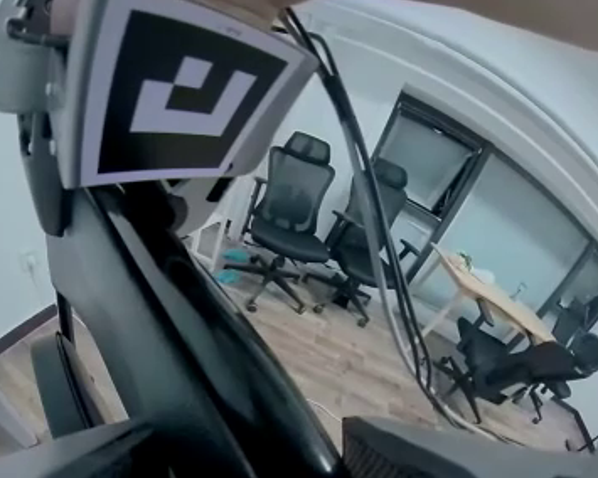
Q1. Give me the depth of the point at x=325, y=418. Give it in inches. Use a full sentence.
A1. In this image, the depth of the point at x=325, y=418 is roughly 42.6 in.

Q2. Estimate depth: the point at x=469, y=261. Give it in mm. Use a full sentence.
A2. Along the camera's viewing axis, the point at x=469, y=261 is 1822 mm out.

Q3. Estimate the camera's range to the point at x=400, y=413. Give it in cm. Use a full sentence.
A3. Relative to the camera, the point at x=400, y=413 sits at a depth of 129.8 cm.

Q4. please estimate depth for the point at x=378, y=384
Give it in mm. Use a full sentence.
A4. Measured from the camera, the point at x=378, y=384 is 1452 mm away.

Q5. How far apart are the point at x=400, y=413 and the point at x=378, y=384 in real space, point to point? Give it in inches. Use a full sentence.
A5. A straight line from the point at x=400, y=413 to the point at x=378, y=384 would be 9.0 in long.

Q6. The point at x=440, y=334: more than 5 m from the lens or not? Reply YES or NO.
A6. NO.

